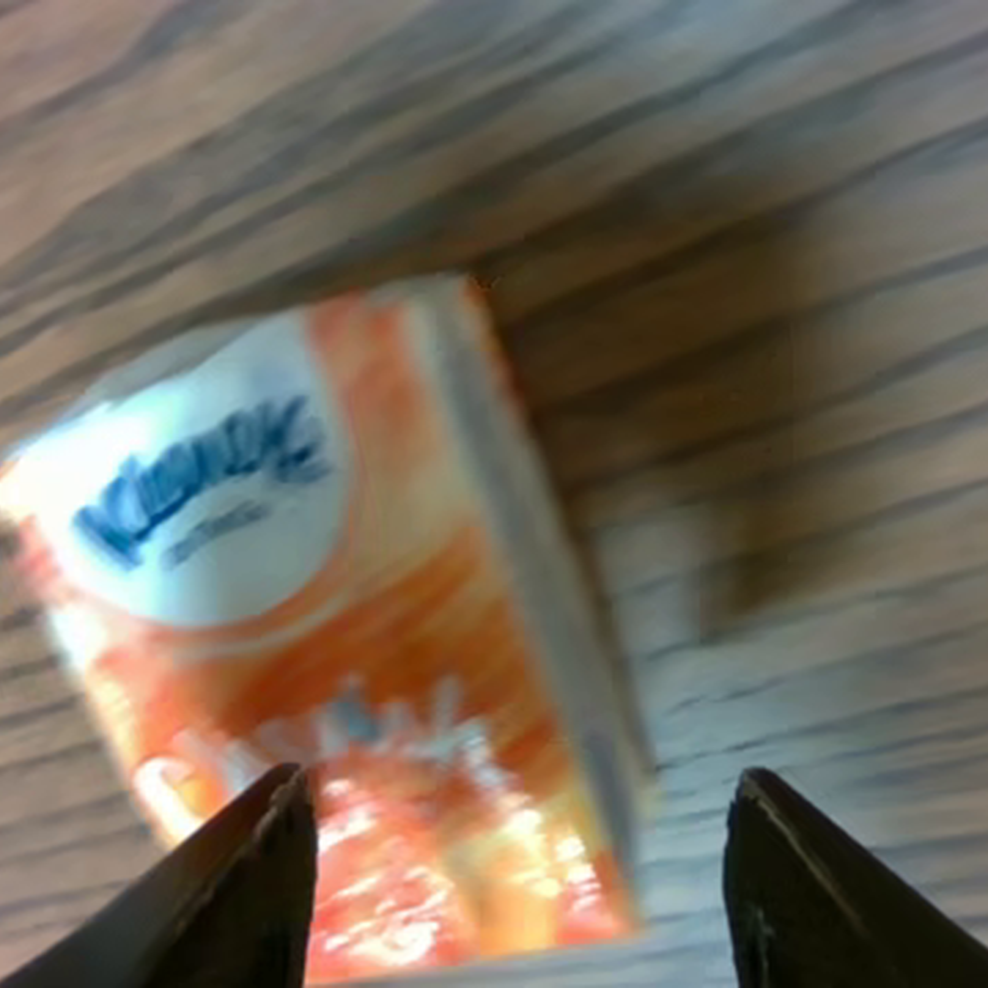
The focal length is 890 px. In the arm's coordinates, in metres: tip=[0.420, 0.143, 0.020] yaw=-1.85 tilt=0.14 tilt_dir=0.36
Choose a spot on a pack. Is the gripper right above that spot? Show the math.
Pack: at (333, 618)
Spot straight below the gripper: (514, 817)
Offset right in the picture ≈ -0.019 m
Offset up in the picture ≈ 0.022 m
Picture right, in the arm's axes = (cos(yaw), sin(yaw)) = (cos(-1.85), sin(-1.85)) = (-0.276, -0.961)
Picture up, in the arm's axes = (-sin(yaw), cos(yaw)) = (0.961, -0.276)
Move = offset right · picture right + offset up · picture up = -0.019 · (-0.276, -0.961) + 0.022 · (0.961, -0.276) = (0.026, 0.012) m
New position = tip + move = (0.420, 0.143) + (0.026, 0.012) = (0.446, 0.155) m
Distance to move = √(0.026² + 0.012²) = 0.029 m
Lined up (within 0.02 m)? 0.029 ≥ 0.02, so no
